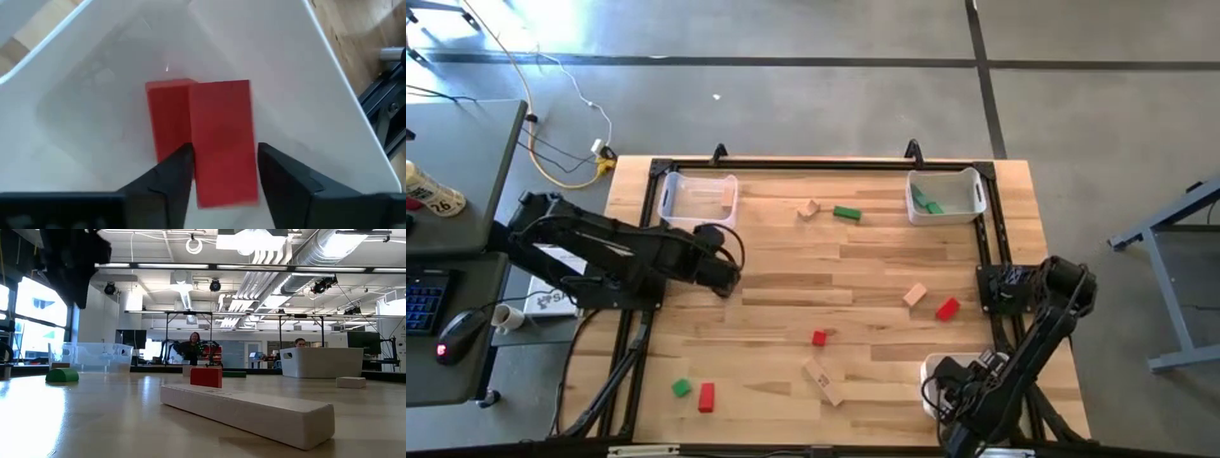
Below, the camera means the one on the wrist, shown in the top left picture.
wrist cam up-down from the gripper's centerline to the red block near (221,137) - Up by 0.013 meters
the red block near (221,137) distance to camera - 0.093 meters
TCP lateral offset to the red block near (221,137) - Left by 0.004 meters
